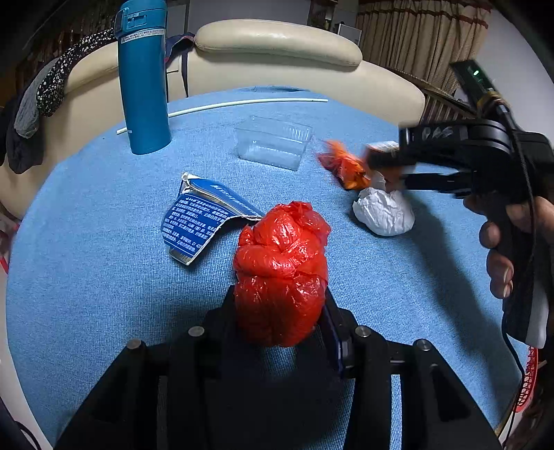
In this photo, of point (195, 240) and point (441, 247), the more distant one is point (441, 247).
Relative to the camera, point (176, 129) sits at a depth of 29.1 cm.
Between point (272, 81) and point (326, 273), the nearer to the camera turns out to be point (326, 273).
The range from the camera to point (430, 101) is 130.8 cm.
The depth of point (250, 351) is 10.9 cm.
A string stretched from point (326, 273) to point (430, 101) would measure 230.5 cm.
